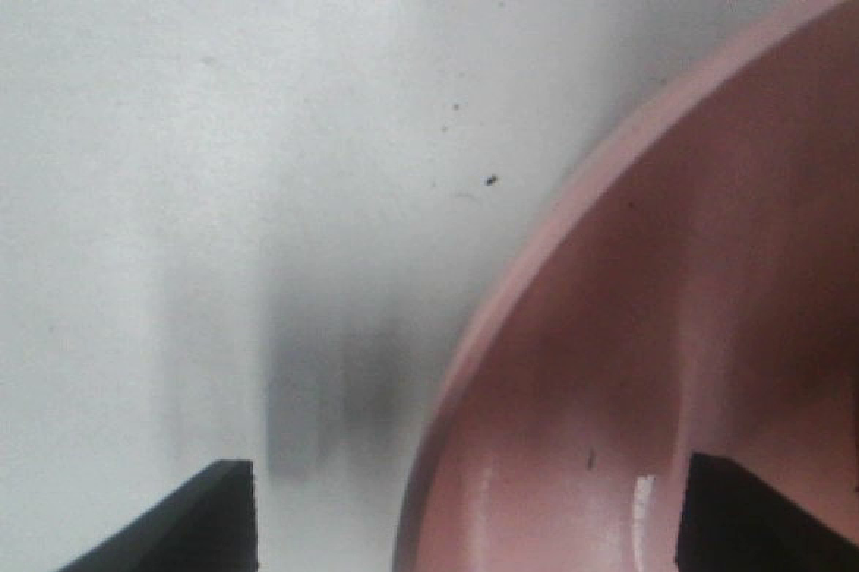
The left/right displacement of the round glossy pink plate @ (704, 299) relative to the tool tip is 4 centimeters right.
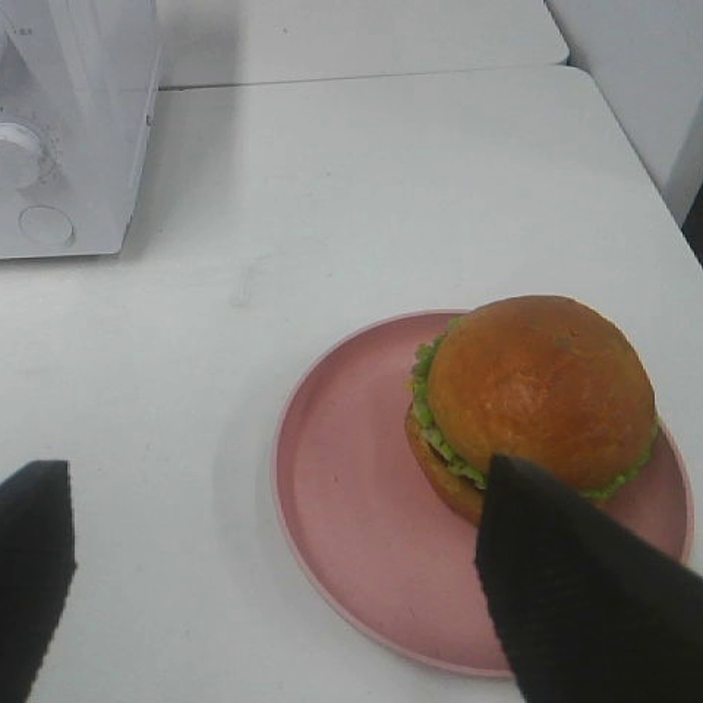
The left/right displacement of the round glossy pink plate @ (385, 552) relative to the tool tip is 6 centimeters right.
